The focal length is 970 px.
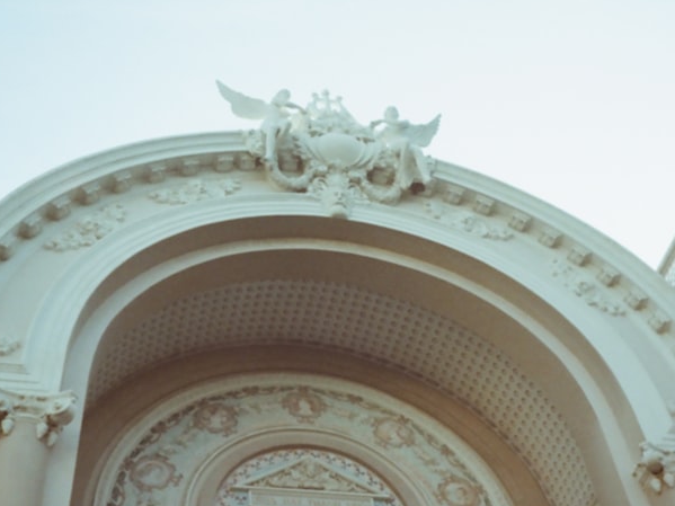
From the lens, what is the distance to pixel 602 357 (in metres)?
13.3

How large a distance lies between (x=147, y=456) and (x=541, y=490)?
244 inches

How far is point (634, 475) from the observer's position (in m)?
12.3

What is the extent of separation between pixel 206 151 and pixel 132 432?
4.39m

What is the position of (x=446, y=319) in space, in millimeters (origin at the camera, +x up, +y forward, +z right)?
(-1051, 15204, 1731)

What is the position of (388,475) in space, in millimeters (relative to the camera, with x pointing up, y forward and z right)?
(-3511, 15132, 802)

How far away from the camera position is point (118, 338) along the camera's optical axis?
13779 millimetres

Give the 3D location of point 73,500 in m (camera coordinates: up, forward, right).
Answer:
(-3.37, 13.13, -3.58)

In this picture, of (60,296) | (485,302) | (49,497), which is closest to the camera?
(49,497)

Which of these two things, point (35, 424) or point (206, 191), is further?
point (206, 191)

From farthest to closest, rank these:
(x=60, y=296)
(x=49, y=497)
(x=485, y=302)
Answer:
(x=485, y=302) > (x=60, y=296) > (x=49, y=497)

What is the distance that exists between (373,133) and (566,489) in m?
6.46

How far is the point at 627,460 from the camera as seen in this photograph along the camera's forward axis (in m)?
12.6

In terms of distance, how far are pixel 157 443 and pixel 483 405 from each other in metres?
5.29

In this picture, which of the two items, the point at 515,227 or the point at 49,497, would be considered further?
the point at 515,227

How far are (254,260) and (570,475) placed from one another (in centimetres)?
582

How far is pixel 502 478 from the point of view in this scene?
15456mm

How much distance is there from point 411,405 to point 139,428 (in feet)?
14.8

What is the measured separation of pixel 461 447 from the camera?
51.8 ft

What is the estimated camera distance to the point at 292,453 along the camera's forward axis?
15187 millimetres

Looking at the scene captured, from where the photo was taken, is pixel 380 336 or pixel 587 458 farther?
pixel 380 336

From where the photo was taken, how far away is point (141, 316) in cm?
1388

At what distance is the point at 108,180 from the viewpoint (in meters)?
14.1
